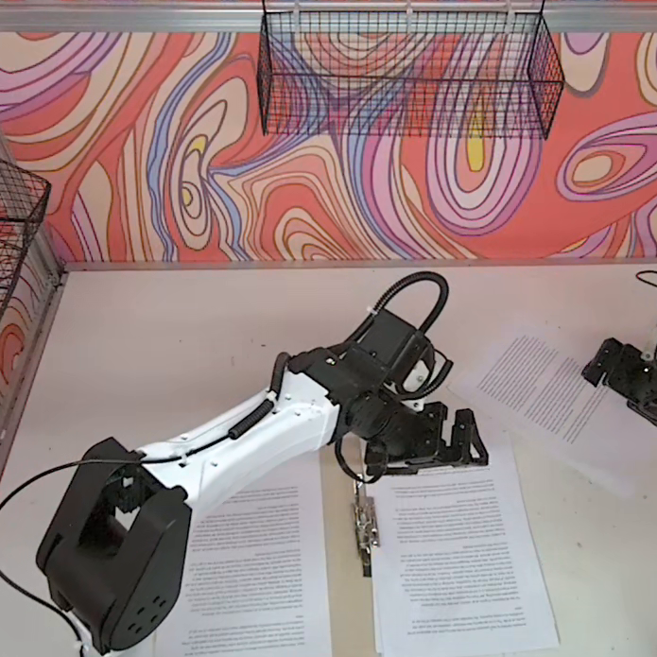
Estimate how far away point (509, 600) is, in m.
0.867
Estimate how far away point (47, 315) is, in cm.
122.0
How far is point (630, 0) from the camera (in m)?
0.936
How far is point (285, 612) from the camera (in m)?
0.856
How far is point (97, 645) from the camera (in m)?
0.498
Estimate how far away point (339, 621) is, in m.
0.842
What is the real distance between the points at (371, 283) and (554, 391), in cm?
36.9
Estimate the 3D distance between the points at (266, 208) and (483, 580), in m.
0.689
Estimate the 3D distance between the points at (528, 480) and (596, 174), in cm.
52.9
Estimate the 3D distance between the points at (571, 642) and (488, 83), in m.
0.779
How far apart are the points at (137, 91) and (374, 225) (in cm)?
44.1
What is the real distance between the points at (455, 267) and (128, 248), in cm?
59.1
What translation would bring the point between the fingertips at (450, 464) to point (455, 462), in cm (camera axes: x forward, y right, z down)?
-9.7, -0.8, -2.1
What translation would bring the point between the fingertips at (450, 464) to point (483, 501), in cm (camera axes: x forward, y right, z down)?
10.1, 5.9, 6.9
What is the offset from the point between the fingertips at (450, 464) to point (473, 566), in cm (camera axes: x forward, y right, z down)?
5.0, 3.6, 14.1
